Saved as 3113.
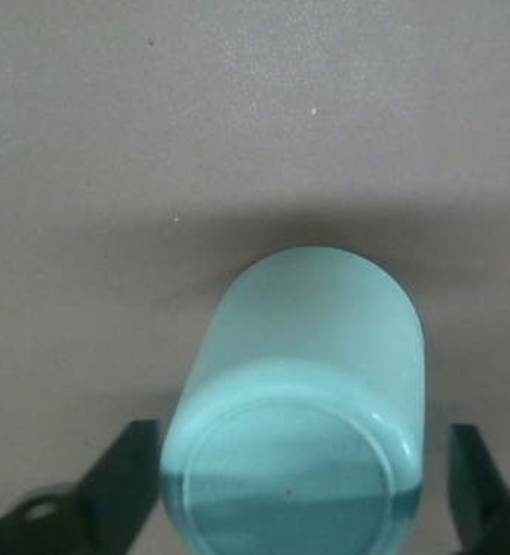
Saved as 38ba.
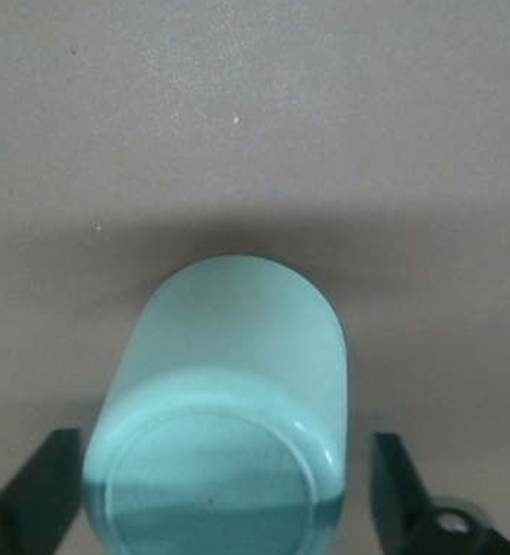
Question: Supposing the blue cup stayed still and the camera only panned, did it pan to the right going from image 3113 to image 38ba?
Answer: yes

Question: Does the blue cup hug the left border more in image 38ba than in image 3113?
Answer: yes

